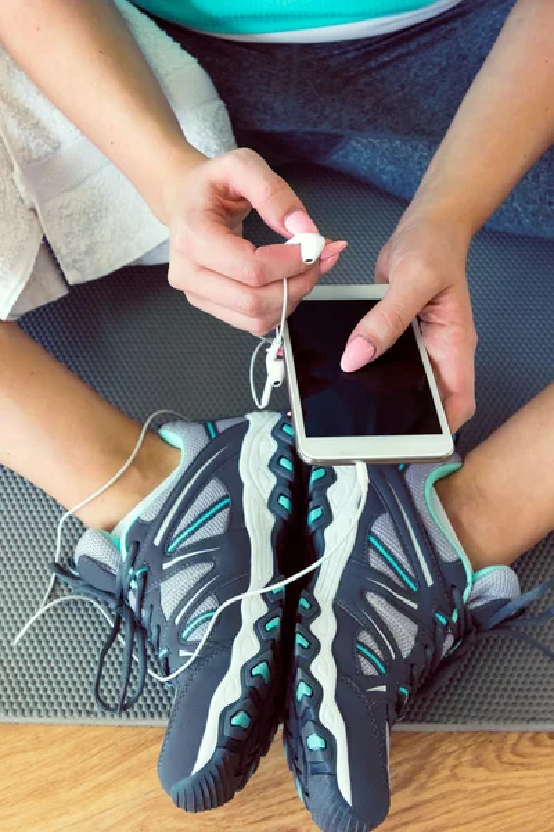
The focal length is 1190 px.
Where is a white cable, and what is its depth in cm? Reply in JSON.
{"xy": [227, 602], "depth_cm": 72.3}
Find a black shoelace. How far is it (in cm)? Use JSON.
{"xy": [122, 627], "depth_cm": 79.5}
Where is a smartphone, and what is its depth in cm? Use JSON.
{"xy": [360, 395], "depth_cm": 71.6}
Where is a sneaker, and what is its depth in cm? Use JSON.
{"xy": [189, 588], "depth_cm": 75.1}
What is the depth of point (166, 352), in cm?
92.4
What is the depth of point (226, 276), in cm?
67.0
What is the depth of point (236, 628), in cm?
72.7
